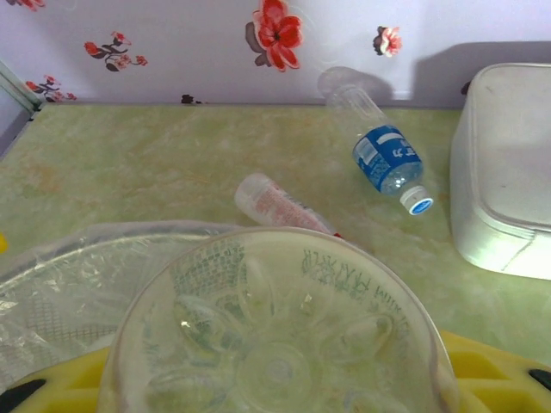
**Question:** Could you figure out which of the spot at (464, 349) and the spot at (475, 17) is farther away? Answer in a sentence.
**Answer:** Given the spot at (464, 349) and the spot at (475, 17), the farther one from the lens is the spot at (475, 17).

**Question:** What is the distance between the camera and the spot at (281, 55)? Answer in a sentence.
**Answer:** The spot at (281, 55) has a depth from the camera of 20.2 in.

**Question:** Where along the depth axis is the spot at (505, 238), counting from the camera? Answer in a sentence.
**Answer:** The distance between the lens and the spot at (505, 238) is 12.1 in.

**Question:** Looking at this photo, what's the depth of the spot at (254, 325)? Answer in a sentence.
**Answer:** The z-distance from the camera to the spot at (254, 325) is 3.6 in.

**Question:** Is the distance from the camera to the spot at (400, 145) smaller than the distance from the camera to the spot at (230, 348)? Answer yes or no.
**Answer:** no

